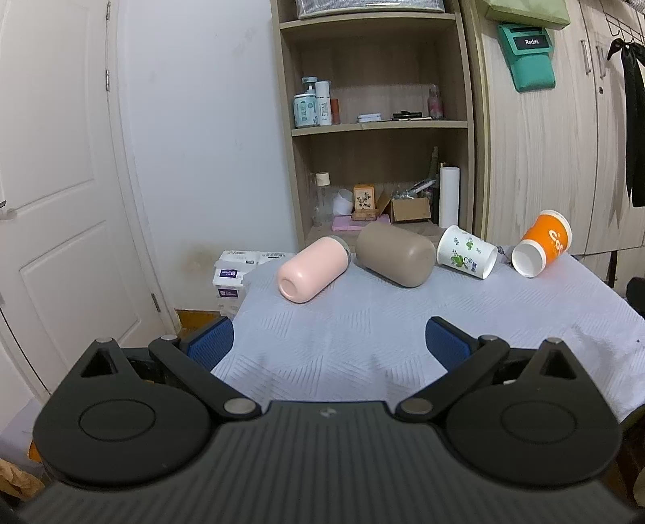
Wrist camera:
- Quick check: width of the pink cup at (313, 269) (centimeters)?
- approx. 6.1 centimeters
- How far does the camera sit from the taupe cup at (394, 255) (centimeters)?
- approx. 40.5 centimeters
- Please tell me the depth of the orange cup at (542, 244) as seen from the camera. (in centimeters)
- approx. 38.1 centimeters
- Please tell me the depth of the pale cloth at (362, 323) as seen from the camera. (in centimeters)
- approx. 35.6 centimeters
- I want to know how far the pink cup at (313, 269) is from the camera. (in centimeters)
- approx. 40.3 centimeters
